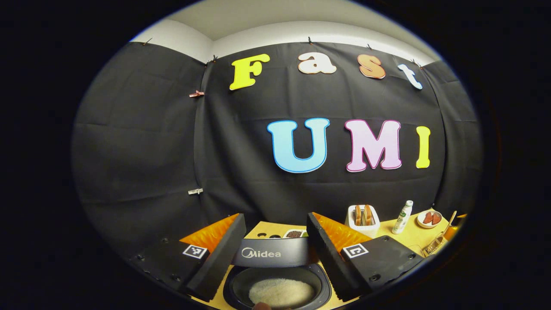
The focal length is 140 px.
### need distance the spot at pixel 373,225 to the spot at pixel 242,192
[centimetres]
70.6 cm.

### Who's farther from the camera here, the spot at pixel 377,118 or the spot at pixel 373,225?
The spot at pixel 377,118.

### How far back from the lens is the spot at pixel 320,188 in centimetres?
70.3 cm.

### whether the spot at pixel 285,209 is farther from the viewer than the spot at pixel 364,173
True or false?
True.

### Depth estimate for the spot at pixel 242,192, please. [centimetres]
78.3 cm.

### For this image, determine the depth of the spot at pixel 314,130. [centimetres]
70.7 cm.

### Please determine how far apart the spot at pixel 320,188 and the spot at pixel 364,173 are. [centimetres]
26.6 cm.

